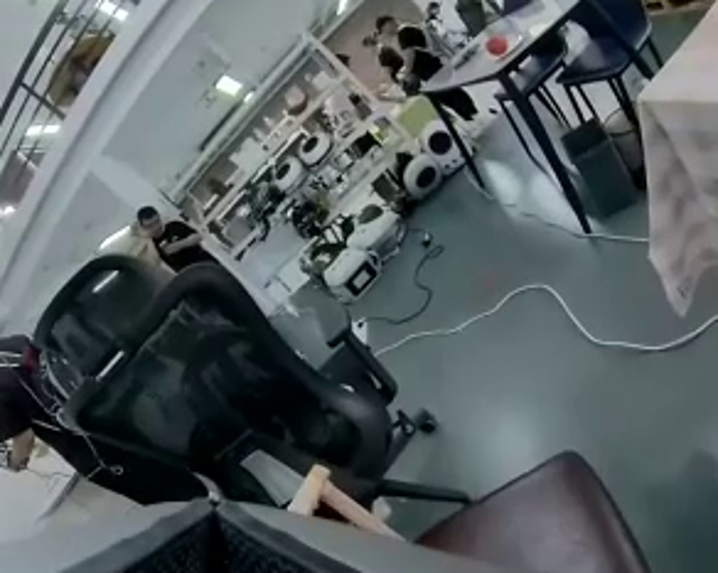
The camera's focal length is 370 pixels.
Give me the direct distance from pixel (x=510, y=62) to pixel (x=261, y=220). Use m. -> 2.48 m
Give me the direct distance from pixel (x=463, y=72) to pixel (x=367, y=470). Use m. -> 1.63 m
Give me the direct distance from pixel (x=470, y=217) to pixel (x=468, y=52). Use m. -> 0.90 m
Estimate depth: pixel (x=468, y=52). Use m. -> 1.75 m
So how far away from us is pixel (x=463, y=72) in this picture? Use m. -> 1.62 m
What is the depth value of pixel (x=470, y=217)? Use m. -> 2.31 m
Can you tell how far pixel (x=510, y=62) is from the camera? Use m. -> 1.26 m
